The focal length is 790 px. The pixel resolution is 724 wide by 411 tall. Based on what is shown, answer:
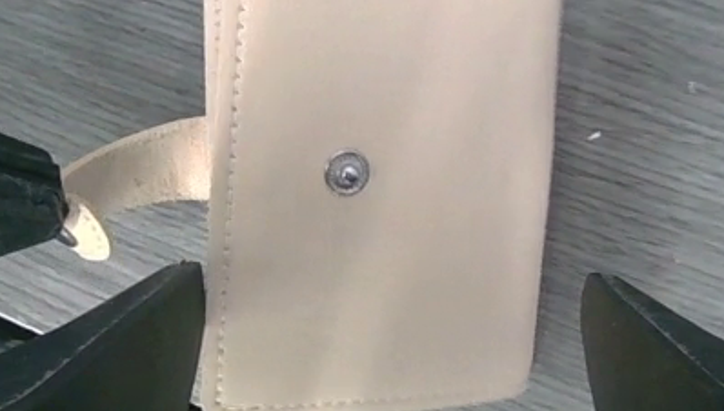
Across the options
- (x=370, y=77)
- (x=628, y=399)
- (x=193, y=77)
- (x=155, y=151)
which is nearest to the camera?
(x=628, y=399)

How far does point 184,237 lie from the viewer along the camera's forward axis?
21.3cm

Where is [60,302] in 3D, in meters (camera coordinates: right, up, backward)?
(-0.085, -0.028, -0.228)

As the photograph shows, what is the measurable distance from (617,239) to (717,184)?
0.082 ft

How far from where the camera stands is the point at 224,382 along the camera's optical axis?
15.4 cm

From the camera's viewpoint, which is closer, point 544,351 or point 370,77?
point 370,77

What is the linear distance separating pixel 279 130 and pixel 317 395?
54 millimetres

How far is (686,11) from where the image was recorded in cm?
16.7

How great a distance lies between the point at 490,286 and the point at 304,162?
0.05 meters

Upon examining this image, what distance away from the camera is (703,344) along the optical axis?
103mm

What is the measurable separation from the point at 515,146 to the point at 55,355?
9.8 cm

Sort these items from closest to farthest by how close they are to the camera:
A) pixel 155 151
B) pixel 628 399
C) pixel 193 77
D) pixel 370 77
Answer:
pixel 628 399, pixel 370 77, pixel 155 151, pixel 193 77

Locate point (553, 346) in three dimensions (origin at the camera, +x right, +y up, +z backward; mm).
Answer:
(47, -34, -189)

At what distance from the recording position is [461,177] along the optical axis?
15.9cm

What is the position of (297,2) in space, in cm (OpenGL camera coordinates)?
(-1.1, 3.6, -14.2)

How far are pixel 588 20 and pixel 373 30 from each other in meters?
0.06

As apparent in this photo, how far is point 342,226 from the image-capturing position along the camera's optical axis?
154 mm

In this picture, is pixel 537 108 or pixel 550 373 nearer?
pixel 537 108

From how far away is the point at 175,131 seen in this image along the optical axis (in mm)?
170

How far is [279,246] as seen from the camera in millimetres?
151

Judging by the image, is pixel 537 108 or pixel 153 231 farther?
pixel 153 231

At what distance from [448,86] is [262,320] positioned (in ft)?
0.19

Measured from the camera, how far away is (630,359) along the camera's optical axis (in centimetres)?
11.8
